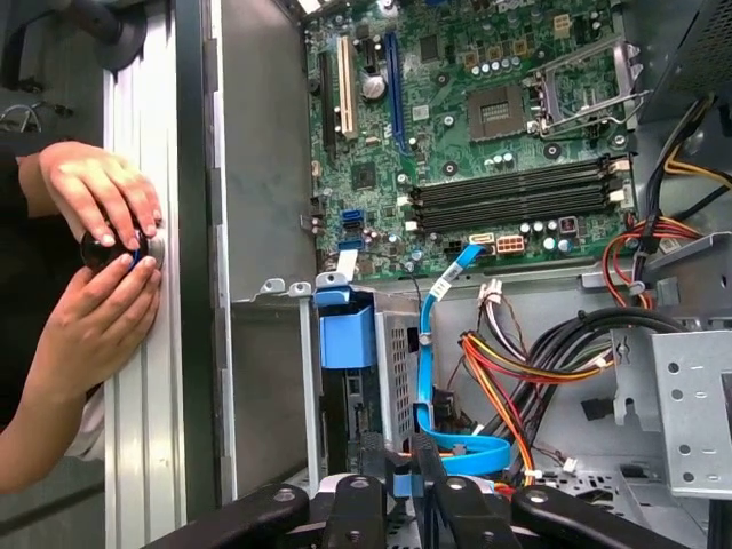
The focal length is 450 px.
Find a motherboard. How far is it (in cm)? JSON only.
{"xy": [469, 119], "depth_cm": 35.1}
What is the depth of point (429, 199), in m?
0.353
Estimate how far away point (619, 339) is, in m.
0.269
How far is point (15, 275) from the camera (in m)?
0.621
